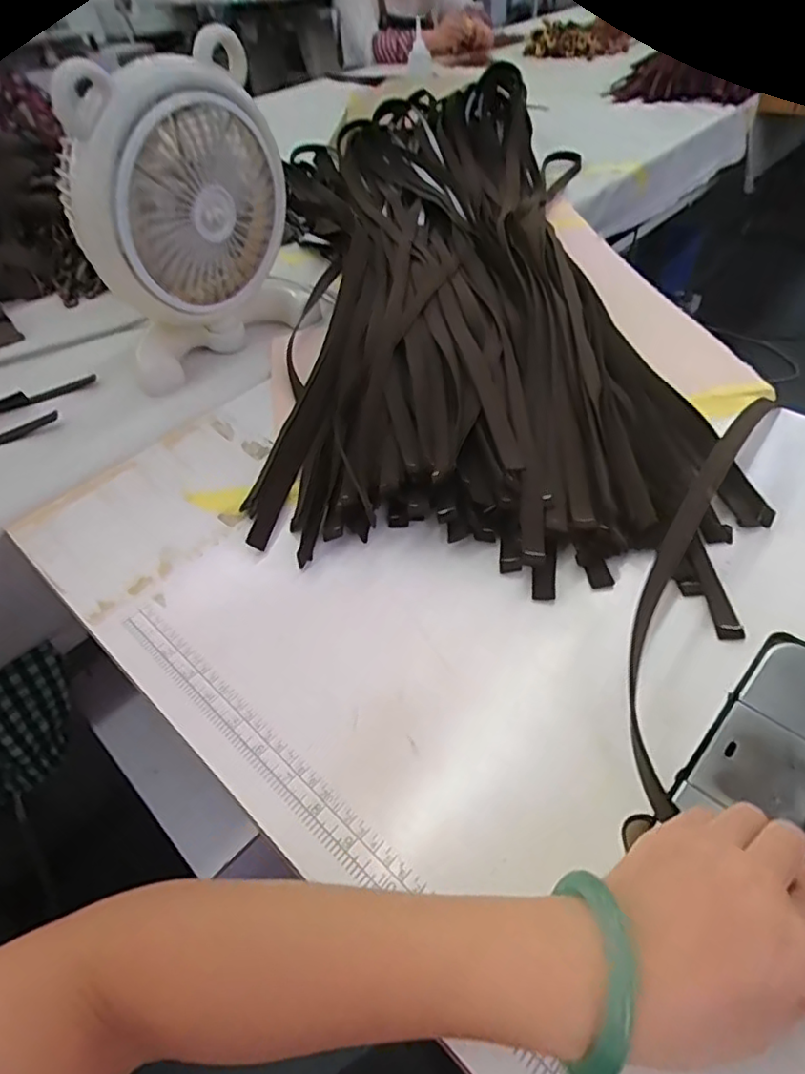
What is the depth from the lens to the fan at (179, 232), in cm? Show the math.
Edge pixels: (72, 57), (182, 387)
Physical size across the view ≈ 34.6 cm
Size in the image = √((182 - 72)² + (387 - 57)²) = 348 px
Focal length ≈ 610 px
Distance from the camera = focal length · physical size / size in the image = 610 · 34.6 / 348 = 60.6 cm
